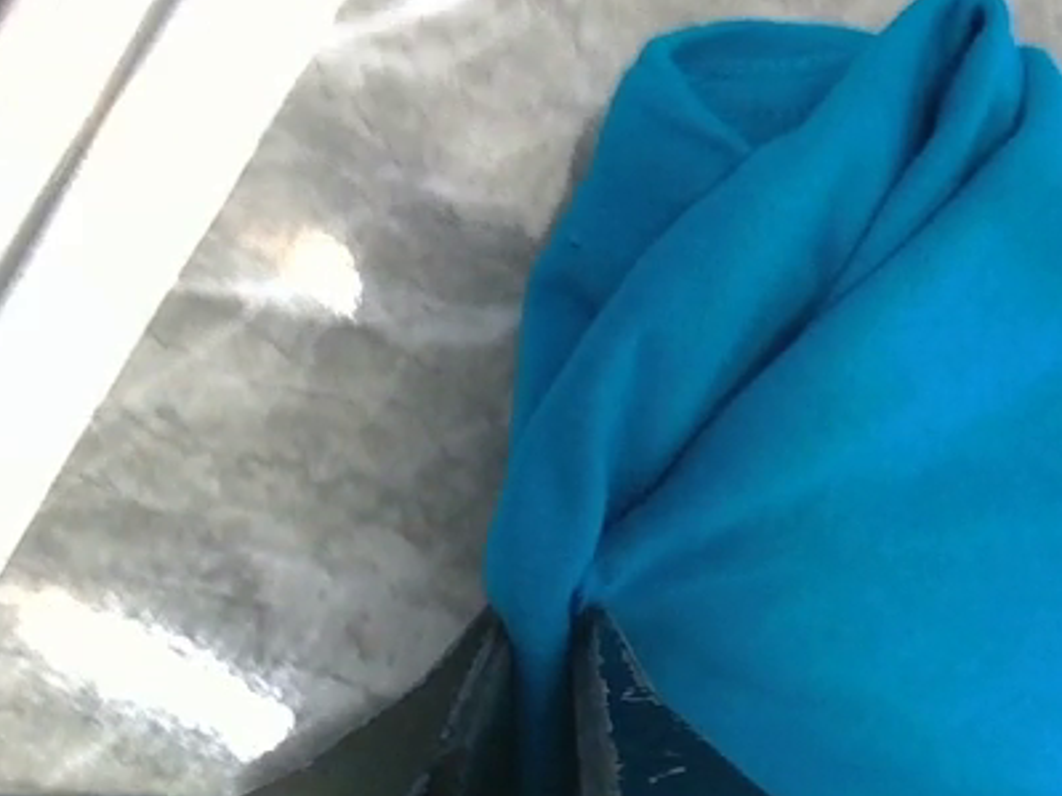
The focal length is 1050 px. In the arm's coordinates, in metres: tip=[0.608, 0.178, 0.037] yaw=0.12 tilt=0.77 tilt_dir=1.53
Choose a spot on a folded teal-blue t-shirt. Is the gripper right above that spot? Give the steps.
Folded teal-blue t-shirt: pixel (940, 395)
Going straight down, the gripper lands at: (548, 631)
Offset right in the picture ≈ 0.058 m
Offset up in the picture ≈ 0.034 m
Picture right, in the arm's axes = (cos(yaw), sin(yaw)) = (cos(0.12), sin(0.12)) = (0.993, 0.120)
Picture up, in the arm's axes = (-sin(yaw), cos(yaw)) = (-0.120, 0.993)
Move = offset right × picture right + offset up × picture up = 0.058 × (0.993, 0.120) + 0.034 × (-0.120, 0.993) = (0.054, 0.041) m
Goal = tip + move = (0.608, 0.178) + (0.054, 0.041) = (0.662, 0.219) m
Distance to move = √(0.054² + 0.041²) = 0.068 m
Lined up (within 0.02 m)? 0.068 ≥ 0.02, so no
